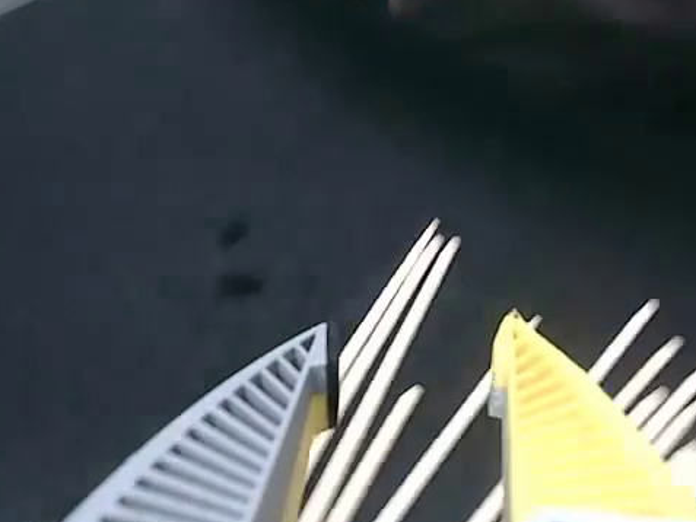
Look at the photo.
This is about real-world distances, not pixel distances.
A straight line from point (13, 292) to point (229, 32) would be 20.0 centimeters long.
From the viewpoint of this photo, point (486, 443) is 27.9 centimeters away.
Point (229, 32) appears at a camera distance of 40.8 centimeters.
